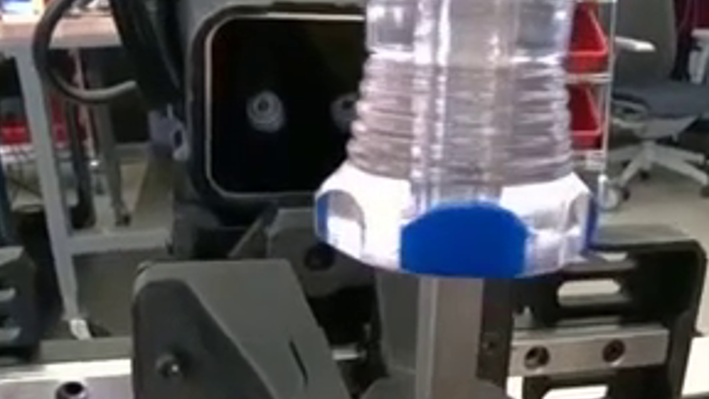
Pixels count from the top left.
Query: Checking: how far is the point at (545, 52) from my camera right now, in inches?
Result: 3.3 in.
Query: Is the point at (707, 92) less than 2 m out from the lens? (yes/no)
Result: No.
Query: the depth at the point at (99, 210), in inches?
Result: 103.8 in.
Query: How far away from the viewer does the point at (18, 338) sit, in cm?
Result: 16.5 cm.
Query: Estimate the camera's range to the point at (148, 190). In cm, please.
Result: 287.5 cm.
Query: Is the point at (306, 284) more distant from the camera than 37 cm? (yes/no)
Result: No.
